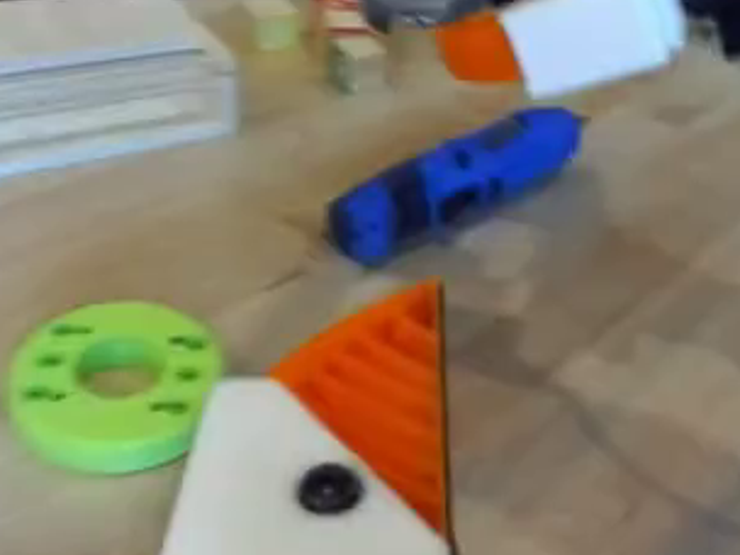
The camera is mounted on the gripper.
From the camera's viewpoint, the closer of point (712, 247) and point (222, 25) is point (712, 247).
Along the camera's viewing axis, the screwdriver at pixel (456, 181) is 50.9 cm out.
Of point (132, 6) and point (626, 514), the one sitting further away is point (132, 6).
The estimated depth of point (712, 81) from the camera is 74.4 cm.
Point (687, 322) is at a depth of 49.2 cm.
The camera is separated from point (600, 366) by 45.7 cm.
